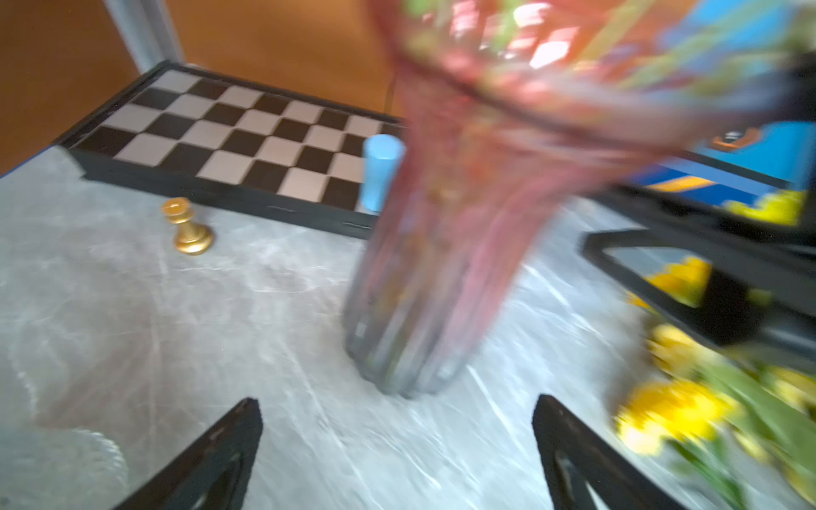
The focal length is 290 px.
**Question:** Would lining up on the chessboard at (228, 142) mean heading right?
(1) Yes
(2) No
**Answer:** 2

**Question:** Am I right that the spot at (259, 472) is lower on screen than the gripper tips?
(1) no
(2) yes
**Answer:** 2

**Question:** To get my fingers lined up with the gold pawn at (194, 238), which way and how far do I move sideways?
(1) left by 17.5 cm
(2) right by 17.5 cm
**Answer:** 1

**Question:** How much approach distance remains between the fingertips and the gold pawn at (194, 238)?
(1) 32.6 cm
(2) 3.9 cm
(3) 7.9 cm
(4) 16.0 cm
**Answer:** 4

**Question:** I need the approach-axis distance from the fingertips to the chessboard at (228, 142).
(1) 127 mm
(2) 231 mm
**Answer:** 2

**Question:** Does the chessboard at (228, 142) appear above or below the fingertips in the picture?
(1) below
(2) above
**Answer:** 2

